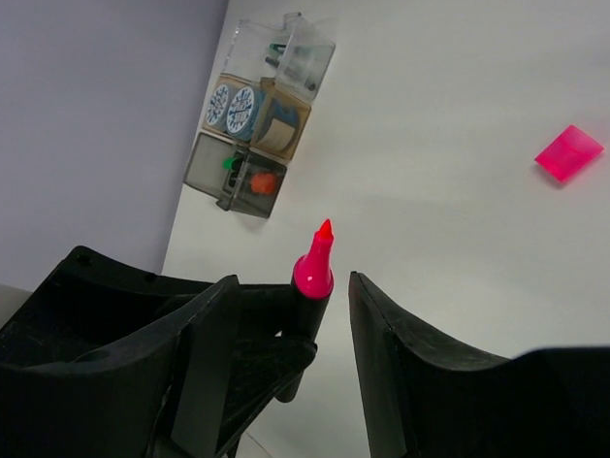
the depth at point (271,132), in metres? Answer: 0.458 metres
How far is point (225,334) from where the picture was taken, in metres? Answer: 0.121 metres
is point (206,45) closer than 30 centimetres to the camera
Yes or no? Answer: no
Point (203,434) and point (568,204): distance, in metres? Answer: 0.260 metres
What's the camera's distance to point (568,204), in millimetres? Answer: 248 millimetres
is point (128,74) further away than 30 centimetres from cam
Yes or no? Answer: yes
